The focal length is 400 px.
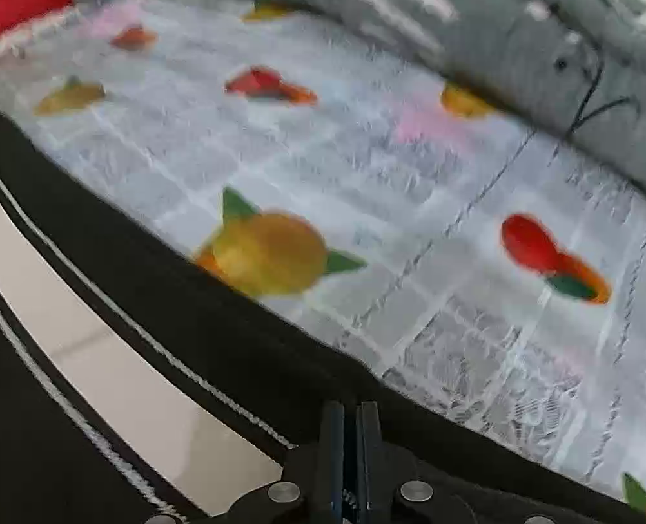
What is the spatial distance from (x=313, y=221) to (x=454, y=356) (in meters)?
0.095

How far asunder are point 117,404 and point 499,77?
316 mm

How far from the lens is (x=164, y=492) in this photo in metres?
0.101

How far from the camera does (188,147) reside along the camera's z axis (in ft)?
0.764

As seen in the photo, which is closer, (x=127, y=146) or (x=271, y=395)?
(x=271, y=395)

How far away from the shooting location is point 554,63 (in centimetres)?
22.6

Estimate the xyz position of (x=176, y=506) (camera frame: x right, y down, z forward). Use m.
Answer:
(-0.046, 0.072, 0.099)

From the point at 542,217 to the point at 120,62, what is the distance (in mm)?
398

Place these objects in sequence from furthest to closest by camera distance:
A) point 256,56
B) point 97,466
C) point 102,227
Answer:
point 256,56, point 102,227, point 97,466

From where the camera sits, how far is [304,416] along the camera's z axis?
0.400ft

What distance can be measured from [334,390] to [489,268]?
117 millimetres

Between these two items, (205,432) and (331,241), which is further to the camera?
(331,241)

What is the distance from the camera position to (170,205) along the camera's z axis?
0.198 m

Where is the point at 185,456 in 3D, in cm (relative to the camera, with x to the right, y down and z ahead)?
(-4.5, 6.0, 11.0)

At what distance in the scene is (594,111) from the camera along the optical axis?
0.727 feet

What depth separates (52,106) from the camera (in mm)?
257

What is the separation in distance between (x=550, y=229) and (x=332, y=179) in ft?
0.471

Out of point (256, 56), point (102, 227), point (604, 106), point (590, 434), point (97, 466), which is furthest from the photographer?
point (256, 56)

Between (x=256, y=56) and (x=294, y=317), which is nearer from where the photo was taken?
(x=294, y=317)

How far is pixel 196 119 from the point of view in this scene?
0.256 metres

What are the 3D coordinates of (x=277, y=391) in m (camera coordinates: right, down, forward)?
(-0.015, 0.043, 0.127)

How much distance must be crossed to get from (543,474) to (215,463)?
11.9 centimetres

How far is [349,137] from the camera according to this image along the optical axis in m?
0.259
